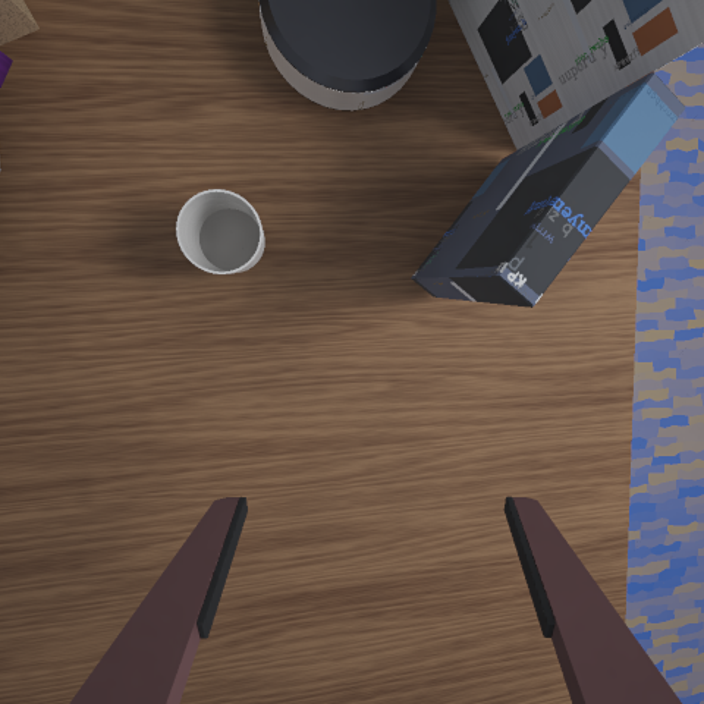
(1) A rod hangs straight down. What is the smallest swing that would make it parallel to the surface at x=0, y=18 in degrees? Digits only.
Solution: 0
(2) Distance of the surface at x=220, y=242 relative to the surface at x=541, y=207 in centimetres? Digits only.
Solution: 17.0
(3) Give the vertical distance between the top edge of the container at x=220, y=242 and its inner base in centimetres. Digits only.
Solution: 4.4
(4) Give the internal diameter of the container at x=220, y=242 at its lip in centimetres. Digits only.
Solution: 3.5
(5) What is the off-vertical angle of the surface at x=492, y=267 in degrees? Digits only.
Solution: 0
